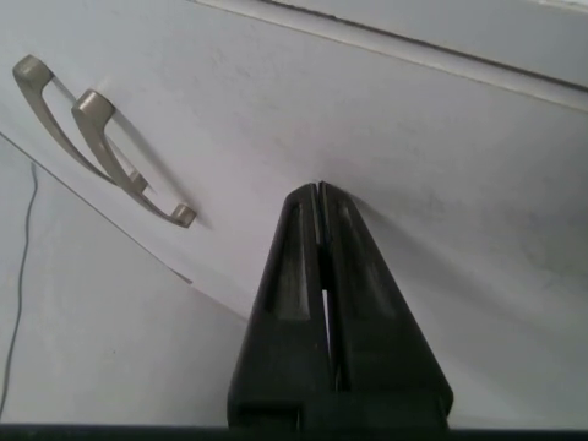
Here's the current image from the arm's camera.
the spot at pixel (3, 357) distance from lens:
93.1 centimetres.
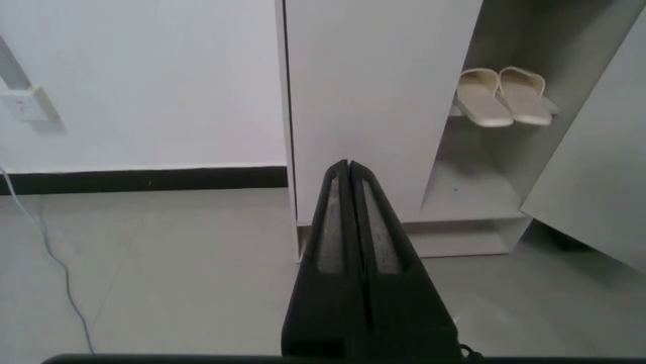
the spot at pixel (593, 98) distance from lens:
54.0 centimetres.
